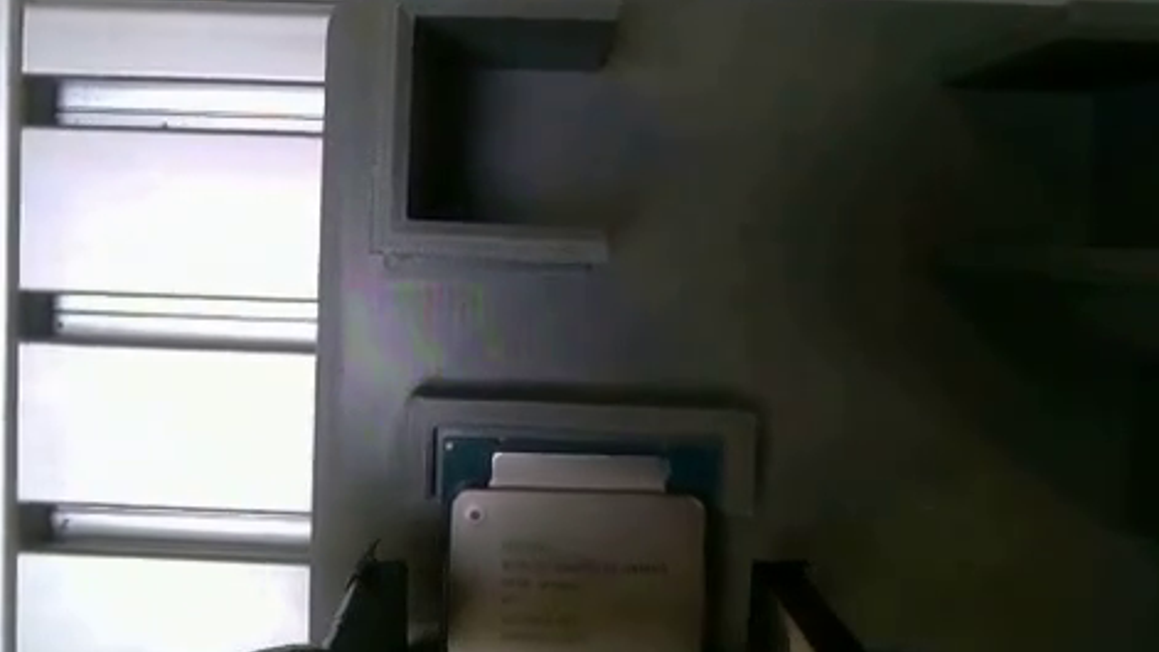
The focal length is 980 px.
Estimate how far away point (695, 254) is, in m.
0.170
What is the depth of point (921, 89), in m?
0.169
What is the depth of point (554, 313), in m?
0.171
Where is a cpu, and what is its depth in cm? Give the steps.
Position in the image: (579, 608)
Edges: (443, 595), (704, 600)
Span in the image = sqrt((704 - 443)^2 + (600 - 595)^2) = 261 px
Actual span ≈ 4.3 cm
Distance = focal length * actual span / span in the image = 980 * 4.3 / 261 = 16.1 cm
